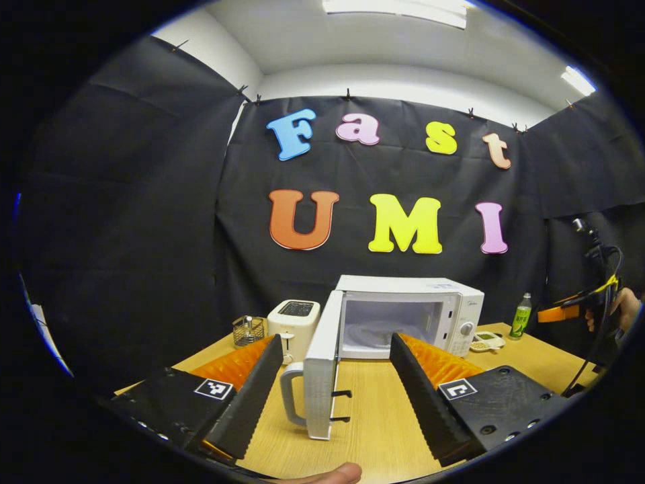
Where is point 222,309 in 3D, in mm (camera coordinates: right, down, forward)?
(-456, 337, 844)

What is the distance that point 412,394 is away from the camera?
0.077 metres

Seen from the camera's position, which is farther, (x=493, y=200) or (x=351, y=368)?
(x=493, y=200)

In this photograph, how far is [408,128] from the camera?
2.900 feet

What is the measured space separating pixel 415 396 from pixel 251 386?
0.080 meters

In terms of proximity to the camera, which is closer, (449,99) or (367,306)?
(367,306)

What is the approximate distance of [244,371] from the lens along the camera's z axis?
90 mm

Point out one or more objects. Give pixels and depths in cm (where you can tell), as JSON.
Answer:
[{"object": "white toaster", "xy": [294, 319], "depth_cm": 46.0}, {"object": "wire holder", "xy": [244, 329]}, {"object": "white microwave", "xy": [409, 312]}]

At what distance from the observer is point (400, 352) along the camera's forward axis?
116 mm

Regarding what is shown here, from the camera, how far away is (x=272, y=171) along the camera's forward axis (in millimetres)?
914

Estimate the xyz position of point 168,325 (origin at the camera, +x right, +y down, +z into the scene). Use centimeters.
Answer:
(-59.1, 34.6, 59.9)

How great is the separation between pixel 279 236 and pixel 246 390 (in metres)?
0.818

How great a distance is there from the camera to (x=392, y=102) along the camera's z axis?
89.9 cm

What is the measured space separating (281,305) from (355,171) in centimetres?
70.3

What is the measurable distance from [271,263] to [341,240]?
1.011ft

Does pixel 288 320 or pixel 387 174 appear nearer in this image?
pixel 288 320

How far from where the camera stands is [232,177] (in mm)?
866

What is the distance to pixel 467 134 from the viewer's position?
84.2 centimetres
